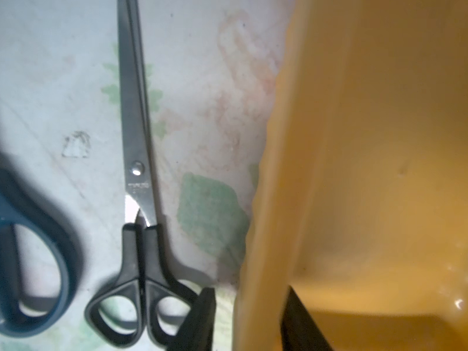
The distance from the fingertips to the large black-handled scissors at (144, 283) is 5cm.
